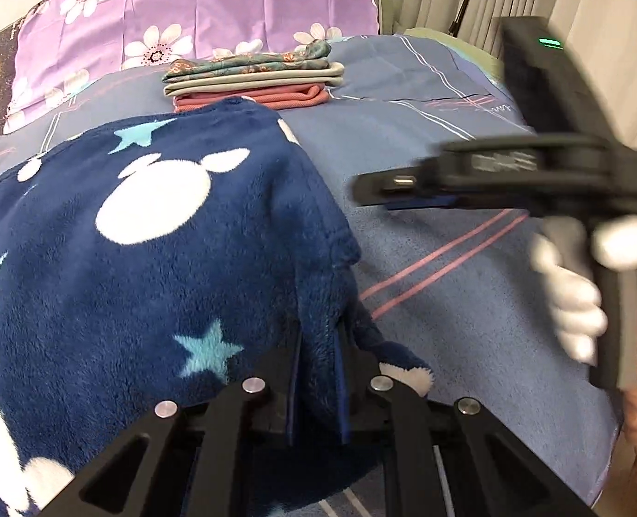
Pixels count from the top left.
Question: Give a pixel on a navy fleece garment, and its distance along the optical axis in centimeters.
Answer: <145, 253>, 10.9 cm

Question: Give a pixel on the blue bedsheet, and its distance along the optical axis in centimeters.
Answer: <460, 290>, 18.5 cm

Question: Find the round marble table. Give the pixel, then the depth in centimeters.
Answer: There isn't a round marble table in this view.

